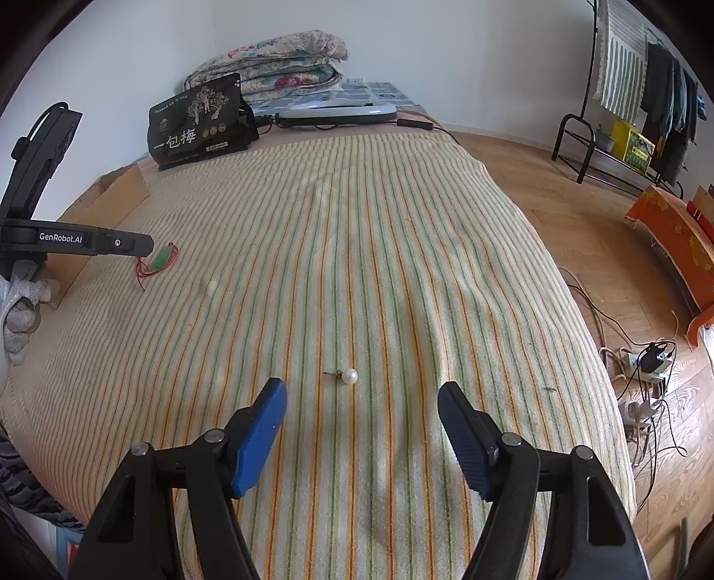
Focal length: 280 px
the white pearl earring at (349,375) camera depth - 14.1 cm
depth at the surface at (326,90) - 90.9 cm
the surface at (418,162) depth from viewpoint - 29.7 cm
camera range gap the surface at (306,111) over the surface at (408,266) - 21.7 cm
camera proximity the pendant at (160,261) vs the surface at (325,511) - the surface at (325,511)
